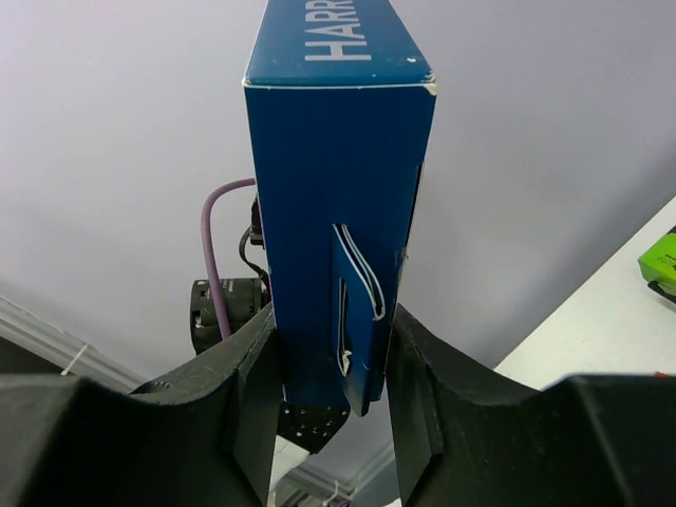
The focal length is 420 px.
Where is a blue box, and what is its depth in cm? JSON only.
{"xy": [341, 87], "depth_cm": 6.9}
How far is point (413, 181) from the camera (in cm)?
8.1
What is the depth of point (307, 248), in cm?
9.3
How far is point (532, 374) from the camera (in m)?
0.616
